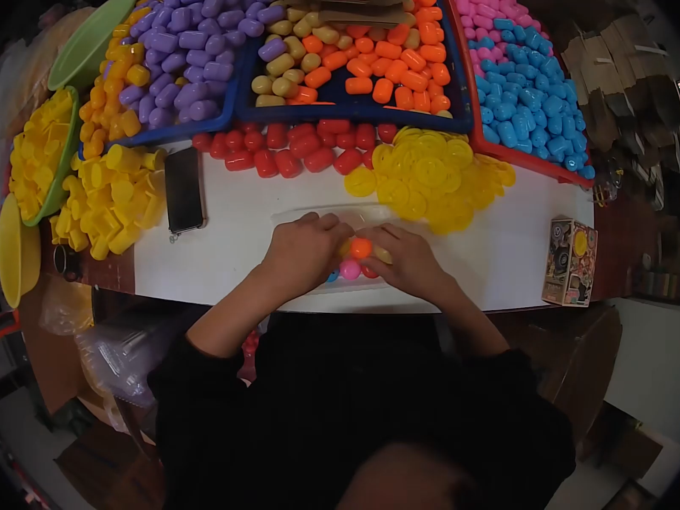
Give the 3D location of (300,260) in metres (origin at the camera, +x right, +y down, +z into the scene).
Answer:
(-0.041, 0.006, 0.271)

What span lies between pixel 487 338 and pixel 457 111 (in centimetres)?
36.3

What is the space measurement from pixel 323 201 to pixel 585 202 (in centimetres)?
66.5

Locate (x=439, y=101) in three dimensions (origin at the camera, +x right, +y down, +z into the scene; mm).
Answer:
(171, -266, 372)

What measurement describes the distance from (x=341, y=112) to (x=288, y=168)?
4.63 inches

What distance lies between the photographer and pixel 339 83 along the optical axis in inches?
15.24

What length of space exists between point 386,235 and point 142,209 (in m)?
0.409

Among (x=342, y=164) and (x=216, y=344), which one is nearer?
(x=216, y=344)

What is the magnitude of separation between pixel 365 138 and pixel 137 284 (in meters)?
0.499

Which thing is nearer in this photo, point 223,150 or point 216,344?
point 216,344

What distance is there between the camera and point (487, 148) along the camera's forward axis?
1.177 ft

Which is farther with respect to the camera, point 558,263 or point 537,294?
point 537,294

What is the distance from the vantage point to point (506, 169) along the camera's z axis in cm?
41.2

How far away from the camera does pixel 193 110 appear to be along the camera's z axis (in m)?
0.294

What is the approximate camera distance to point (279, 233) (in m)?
0.286

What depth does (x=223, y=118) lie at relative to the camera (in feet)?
1.054

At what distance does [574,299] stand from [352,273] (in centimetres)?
48.4

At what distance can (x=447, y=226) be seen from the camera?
42.4 centimetres

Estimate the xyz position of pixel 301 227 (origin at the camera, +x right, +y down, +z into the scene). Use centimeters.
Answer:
(-4.2, -3.0, 28.4)

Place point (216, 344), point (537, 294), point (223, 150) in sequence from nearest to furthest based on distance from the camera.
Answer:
point (216, 344)
point (223, 150)
point (537, 294)

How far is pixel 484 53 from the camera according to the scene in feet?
1.156

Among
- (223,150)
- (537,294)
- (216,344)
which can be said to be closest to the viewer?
(216,344)

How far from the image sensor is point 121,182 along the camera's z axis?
0.301 m
